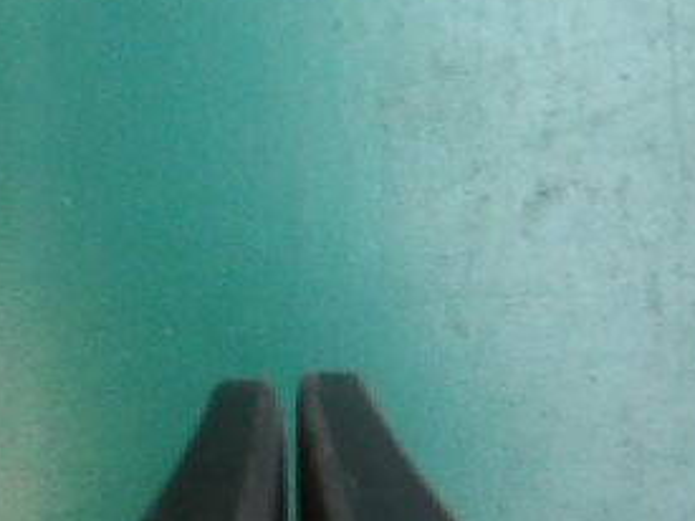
Please tell me the depth of the surface at column 84, row 64 as seen from the camera.
Options: 411 millimeters | 284 millimeters
284 millimeters
Could you estimate how far the surface at column 160, row 390 is from the camera?
Options: 282 millimeters | 424 millimeters | 636 millimeters
282 millimeters
How far do you reckon the surface at column 443, row 448 is from the surface at column 109, row 183?
Options: 46 millimeters | 196 millimeters | 96 millimeters
96 millimeters
Find the distance between the surface at column 77, row 56 and the camera.
Options: 1192 millimeters | 581 millimeters | 284 millimeters
284 millimeters
Tell me the distance from the viewpoint to the surface at column 443, row 448.
Options: 612 millimeters | 131 millimeters | 283 millimeters
283 millimeters
